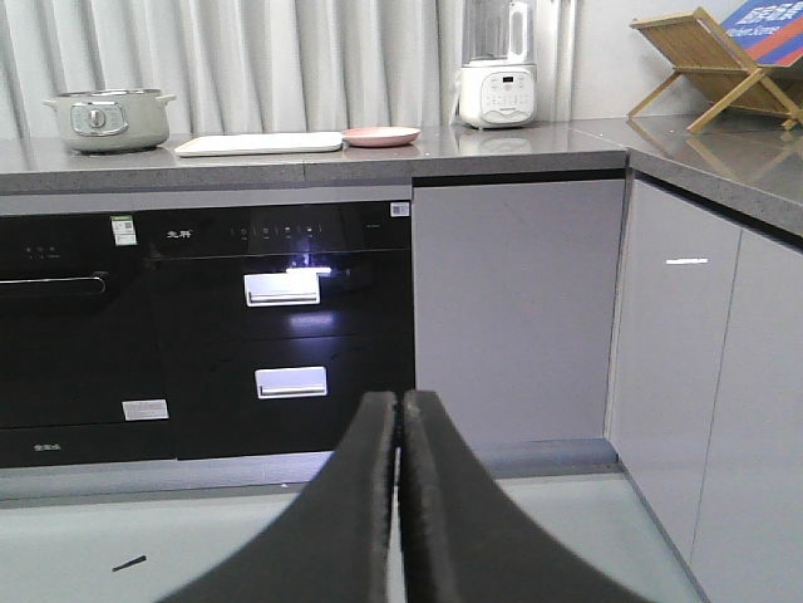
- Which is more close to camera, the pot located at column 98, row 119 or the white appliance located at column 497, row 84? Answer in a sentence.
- Between the pot located at column 98, row 119 and the white appliance located at column 497, row 84, the lens is nearest to the pot.
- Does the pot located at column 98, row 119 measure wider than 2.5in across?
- yes
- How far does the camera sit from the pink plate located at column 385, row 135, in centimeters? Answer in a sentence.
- The pink plate located at column 385, row 135 sits 156.2cm from the camera.
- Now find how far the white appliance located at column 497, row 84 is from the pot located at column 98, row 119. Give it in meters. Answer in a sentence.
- The white appliance located at column 497, row 84 lies at a distance from the pot located at column 98, row 119 of about 0.989m.
